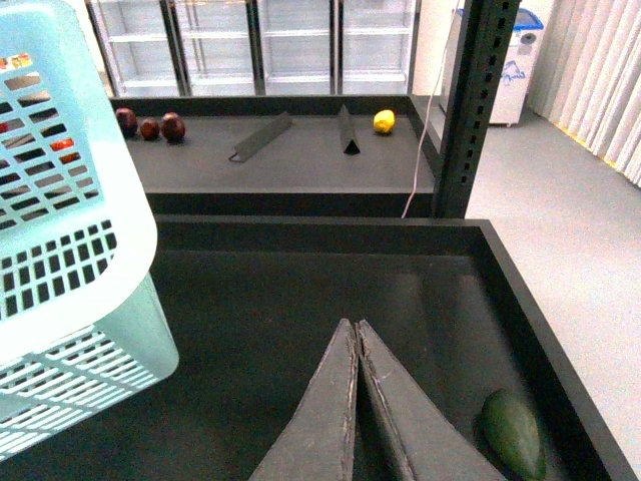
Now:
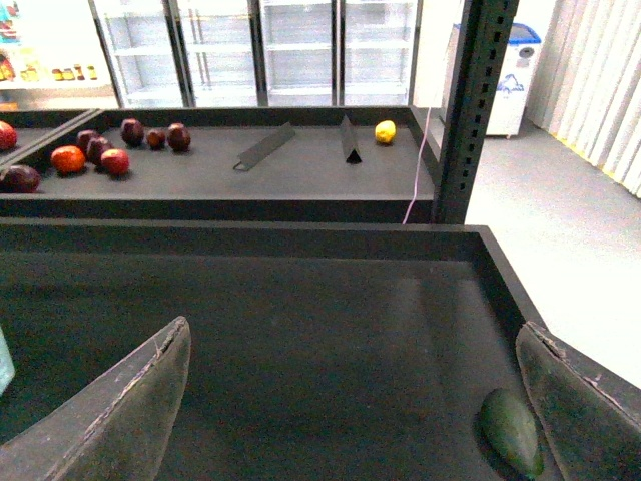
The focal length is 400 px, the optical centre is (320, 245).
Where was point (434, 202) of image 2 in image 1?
[434, 195]
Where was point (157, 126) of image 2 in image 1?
[151, 116]
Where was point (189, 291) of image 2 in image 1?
[185, 287]
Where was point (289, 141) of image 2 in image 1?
[287, 131]
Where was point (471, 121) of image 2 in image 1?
[473, 113]
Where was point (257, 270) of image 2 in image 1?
[254, 265]
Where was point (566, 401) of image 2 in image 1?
on the gripper
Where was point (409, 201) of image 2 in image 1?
[408, 194]
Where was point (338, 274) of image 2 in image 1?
[336, 269]
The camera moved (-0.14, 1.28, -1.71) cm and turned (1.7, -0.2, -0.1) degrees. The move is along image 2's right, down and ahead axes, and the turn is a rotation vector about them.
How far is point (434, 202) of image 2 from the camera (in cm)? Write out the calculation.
In image 1: (434, 195)
Lens distortion: small
With the camera's turn undone = (434, 195) rotated by (-1.7, 0.2, 0.1) degrees = (435, 207)
Disparity in y = 207 - 202 = 5 px, too small to triangulate
Depth ≈ 84.0 cm
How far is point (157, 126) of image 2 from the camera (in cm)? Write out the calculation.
In image 1: (151, 116)
Lens distortion: small
With the camera's turn undone = (151, 116) rotated by (-1.7, 0.2, 0.1) degrees = (154, 129)
Disparity in x = 154 - 157 = -3 px, too small to triangulate
Depth ≈ 157.0 cm
